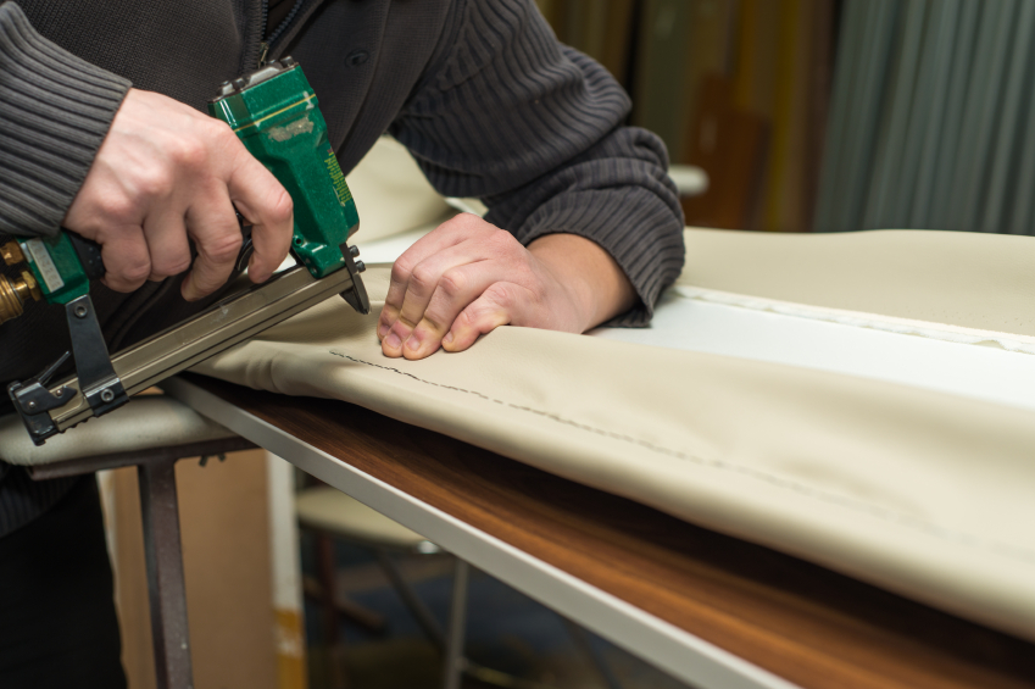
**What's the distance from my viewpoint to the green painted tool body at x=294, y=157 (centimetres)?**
59.4 cm

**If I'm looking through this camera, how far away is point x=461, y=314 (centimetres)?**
60.3 cm

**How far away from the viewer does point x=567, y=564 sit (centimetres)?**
42.6 cm

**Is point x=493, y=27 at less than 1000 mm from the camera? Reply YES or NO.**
YES

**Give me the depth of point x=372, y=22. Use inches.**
29.6 in

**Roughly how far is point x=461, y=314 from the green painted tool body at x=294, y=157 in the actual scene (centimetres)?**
12.9 cm

